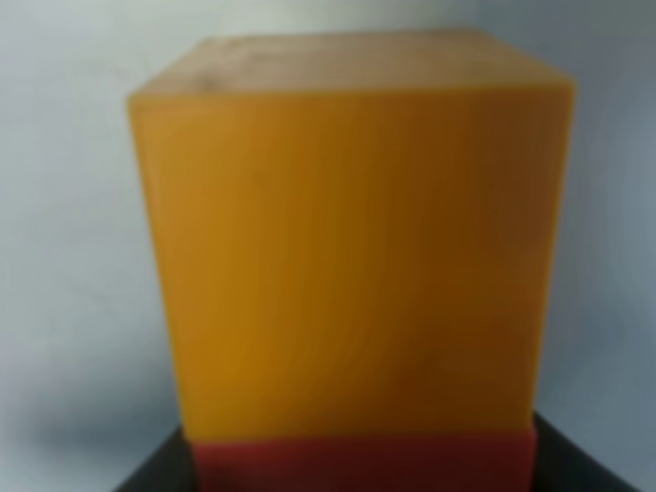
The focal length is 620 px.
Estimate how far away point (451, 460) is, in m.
0.09
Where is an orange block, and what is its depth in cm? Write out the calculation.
Position in the image: (347, 246)
Edges: (157, 260), (550, 260)
Size in pixels = 550 - 157 = 393 px
Actual size ~ 4.6 cm
Distance from the camera = focal length * actual size / size in pixels = 620 * 4.6 / 393 = 7.3 cm
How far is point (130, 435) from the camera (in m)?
0.11
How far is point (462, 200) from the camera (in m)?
0.07
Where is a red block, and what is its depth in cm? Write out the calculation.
Position in the image: (364, 463)
Edges: (199, 474), (533, 460)
Size in pixels = sqrt((533 - 199)**2 + (474 - 460)**2) = 334 px
Actual size ~ 4.6 cm
Distance from the camera = focal length * actual size / size in pixels = 620 * 4.6 / 334 = 8.5 cm
